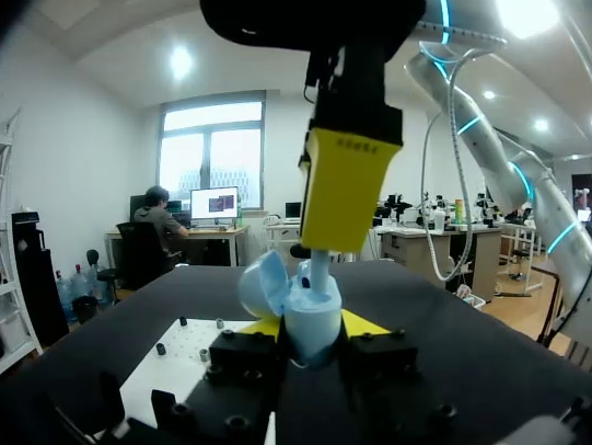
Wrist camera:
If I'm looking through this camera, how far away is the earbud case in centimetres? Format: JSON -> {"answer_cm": 9}
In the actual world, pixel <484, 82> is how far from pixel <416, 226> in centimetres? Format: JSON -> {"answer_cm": 212}
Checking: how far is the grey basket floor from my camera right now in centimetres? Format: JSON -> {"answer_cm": null}
